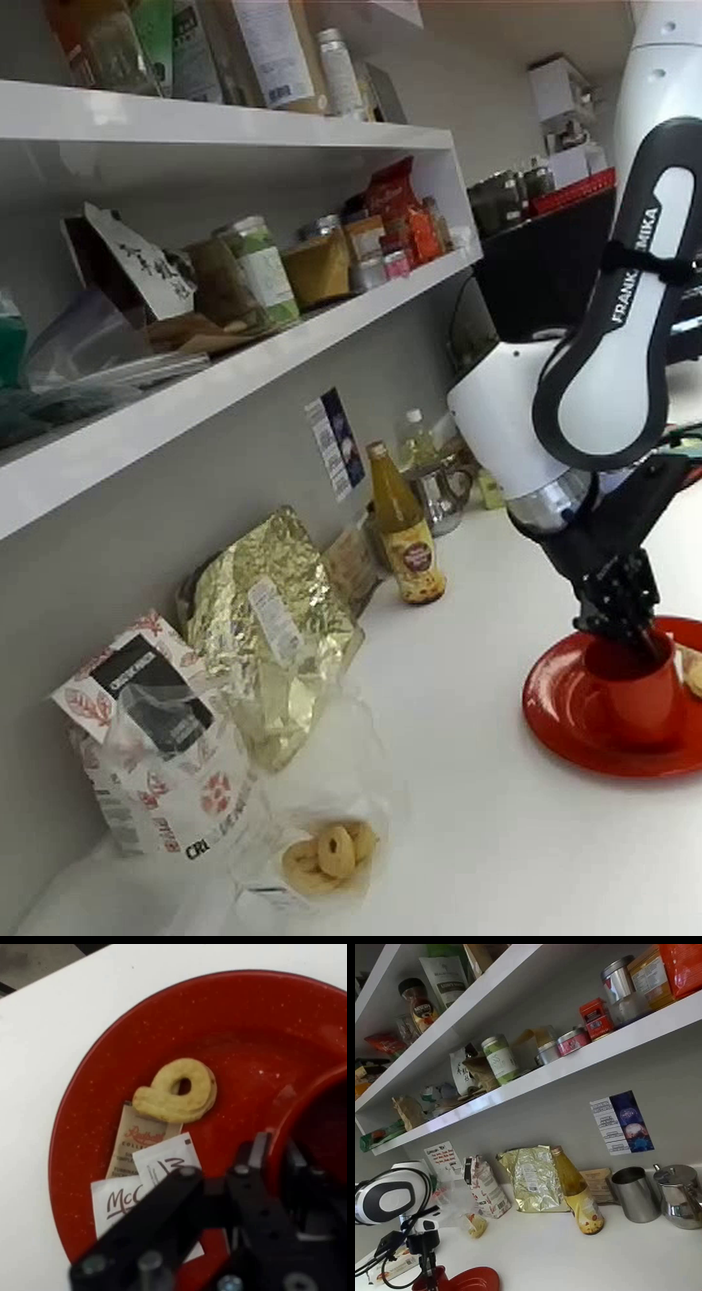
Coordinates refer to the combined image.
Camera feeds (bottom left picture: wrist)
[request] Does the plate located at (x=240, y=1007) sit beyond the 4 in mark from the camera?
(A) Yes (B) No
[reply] (A) Yes
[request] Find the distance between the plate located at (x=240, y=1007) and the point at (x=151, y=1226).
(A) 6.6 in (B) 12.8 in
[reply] (A) 6.6 in
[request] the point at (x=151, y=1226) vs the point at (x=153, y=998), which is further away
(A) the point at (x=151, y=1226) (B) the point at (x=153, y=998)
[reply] (B) the point at (x=153, y=998)
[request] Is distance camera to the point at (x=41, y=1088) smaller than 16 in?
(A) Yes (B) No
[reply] (A) Yes
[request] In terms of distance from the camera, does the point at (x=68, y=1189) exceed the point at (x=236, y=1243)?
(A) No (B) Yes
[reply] (B) Yes
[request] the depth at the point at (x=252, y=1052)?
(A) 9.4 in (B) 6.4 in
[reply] (A) 9.4 in
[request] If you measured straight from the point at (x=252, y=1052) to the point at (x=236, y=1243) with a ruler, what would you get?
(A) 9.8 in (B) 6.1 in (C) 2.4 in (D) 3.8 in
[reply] (B) 6.1 in
